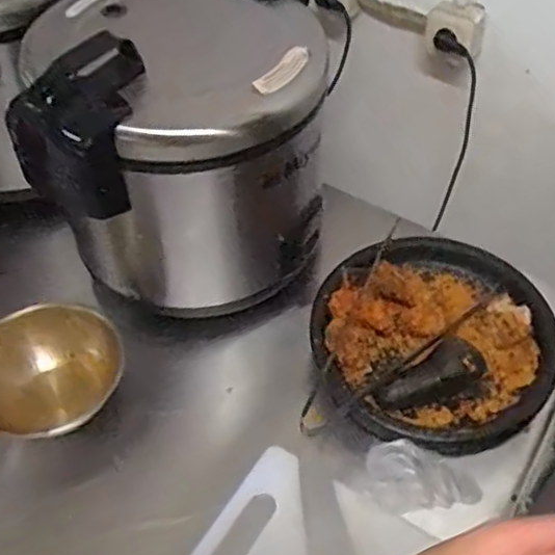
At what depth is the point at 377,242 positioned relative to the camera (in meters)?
1.005

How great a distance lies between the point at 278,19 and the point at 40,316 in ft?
1.744

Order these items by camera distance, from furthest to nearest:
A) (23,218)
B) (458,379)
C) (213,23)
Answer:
(23,218), (213,23), (458,379)

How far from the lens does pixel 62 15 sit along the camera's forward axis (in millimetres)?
864

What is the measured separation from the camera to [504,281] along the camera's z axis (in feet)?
3.177

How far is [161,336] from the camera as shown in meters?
1.027

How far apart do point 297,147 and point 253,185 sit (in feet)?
0.234

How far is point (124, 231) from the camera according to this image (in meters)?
0.854

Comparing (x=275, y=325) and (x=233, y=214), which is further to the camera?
(x=275, y=325)

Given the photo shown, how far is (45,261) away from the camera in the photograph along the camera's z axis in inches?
46.68

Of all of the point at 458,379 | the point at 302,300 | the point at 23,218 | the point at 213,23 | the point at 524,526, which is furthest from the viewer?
the point at 23,218

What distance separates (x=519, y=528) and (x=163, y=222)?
566 millimetres

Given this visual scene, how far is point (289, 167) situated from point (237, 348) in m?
0.352

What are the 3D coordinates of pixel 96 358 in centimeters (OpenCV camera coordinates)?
(-24.4, 10.9, 93.8)

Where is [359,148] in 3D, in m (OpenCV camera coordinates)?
(0.152, -0.242, 1.245)

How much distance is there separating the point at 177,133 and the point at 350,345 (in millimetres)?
358

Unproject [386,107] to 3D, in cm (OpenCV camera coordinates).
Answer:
(19.5, -30.6, 119.5)

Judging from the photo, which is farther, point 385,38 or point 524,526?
point 385,38

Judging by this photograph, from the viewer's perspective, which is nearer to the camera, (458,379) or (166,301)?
(458,379)

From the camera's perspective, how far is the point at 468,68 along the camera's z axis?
1067mm

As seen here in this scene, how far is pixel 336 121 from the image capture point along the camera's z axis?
123.6cm

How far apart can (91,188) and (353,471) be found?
0.497 m

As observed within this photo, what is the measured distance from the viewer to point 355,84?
1199mm
